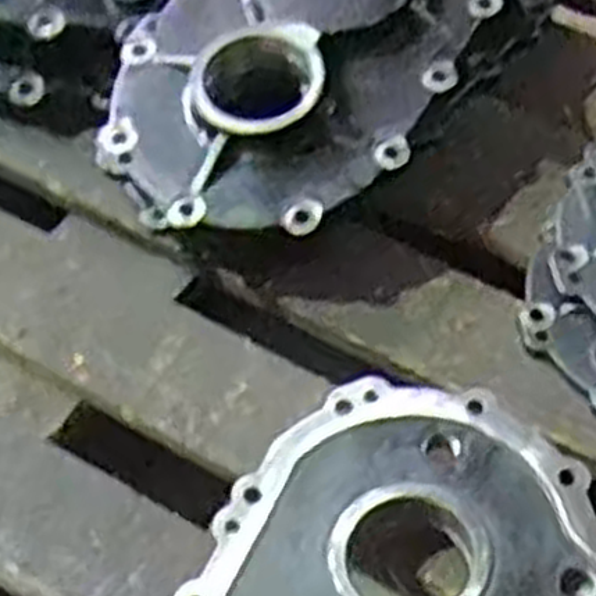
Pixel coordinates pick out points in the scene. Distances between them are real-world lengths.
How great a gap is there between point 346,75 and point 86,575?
36.2 centimetres

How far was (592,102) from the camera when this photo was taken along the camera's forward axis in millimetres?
860

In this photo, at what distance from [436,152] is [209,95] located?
169mm

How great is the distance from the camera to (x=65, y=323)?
0.769 metres

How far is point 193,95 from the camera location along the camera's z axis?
745 millimetres

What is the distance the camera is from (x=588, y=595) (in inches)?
22.65

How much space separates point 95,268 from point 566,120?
0.373 metres

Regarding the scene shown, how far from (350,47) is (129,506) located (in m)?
0.335

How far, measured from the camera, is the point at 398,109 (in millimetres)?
743

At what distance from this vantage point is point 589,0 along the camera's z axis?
915 mm

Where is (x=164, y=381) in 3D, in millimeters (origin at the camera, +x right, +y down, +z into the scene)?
(-86, 56, 735)

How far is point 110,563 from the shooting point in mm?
662

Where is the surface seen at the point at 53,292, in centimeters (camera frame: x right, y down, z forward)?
(-16.5, -0.1, 78.5)

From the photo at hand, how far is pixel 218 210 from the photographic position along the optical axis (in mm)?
722

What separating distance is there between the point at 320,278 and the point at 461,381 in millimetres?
121

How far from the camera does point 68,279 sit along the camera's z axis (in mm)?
792

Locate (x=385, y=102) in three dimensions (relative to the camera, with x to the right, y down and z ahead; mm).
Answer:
(59, -127, 747)
